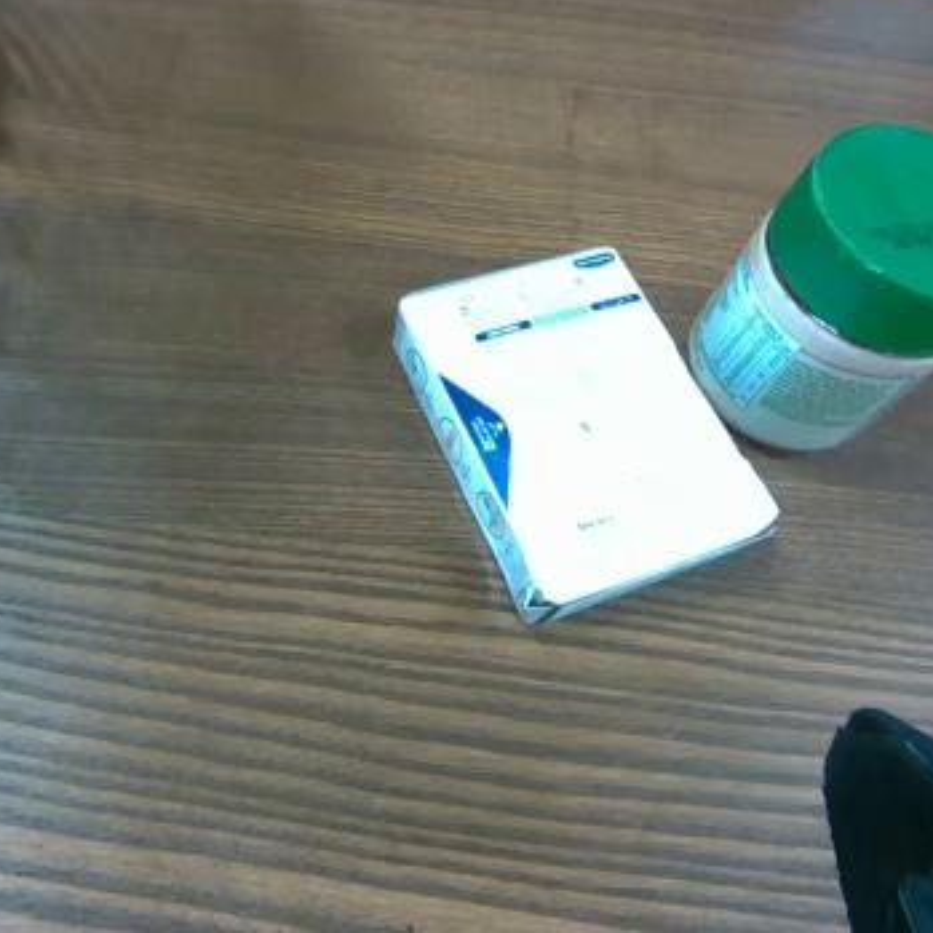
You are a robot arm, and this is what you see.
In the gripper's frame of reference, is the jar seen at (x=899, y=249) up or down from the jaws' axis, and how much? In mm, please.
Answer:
up 21
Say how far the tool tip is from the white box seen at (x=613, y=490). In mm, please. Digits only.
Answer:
173
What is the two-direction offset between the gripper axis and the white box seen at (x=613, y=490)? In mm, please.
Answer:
right 67, down 49
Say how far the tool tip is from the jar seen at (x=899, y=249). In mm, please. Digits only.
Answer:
209
